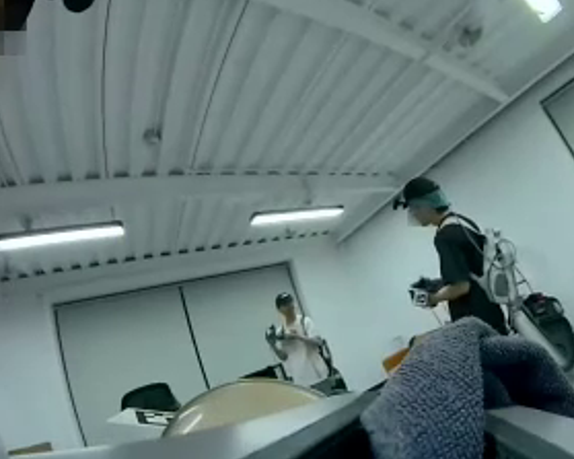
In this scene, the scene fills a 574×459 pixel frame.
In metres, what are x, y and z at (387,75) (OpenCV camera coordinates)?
(0.767, -1.324, 2.401)

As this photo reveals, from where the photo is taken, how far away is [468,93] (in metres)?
2.729

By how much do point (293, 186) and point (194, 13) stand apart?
205.0 cm

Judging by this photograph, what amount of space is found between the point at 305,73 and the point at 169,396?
90.20 inches

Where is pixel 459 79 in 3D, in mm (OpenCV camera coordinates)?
(1389, -1351, 2255)

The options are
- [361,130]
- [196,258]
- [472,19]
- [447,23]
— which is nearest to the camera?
[472,19]

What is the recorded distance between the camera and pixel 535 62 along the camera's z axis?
2.223m

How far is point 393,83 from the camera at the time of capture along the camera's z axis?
2491 mm

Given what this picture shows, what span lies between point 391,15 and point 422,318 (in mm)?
3850

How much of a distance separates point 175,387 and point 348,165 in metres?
3.603

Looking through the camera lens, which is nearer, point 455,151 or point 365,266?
point 455,151

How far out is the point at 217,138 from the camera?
108.68 inches

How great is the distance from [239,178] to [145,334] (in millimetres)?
2520

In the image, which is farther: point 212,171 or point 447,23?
point 212,171

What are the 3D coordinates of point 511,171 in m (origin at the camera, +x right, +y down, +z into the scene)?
(2.414, -0.693, 2.798)

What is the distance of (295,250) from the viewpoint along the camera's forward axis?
5.198 m

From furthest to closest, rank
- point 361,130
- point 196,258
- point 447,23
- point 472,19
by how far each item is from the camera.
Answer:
point 196,258
point 361,130
point 447,23
point 472,19

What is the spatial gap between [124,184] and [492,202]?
12.435ft

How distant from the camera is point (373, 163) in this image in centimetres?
372.6

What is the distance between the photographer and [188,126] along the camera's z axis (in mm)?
2540

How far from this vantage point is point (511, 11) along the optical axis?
177.5 centimetres

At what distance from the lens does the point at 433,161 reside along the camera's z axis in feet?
11.567

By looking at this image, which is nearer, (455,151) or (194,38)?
(194,38)
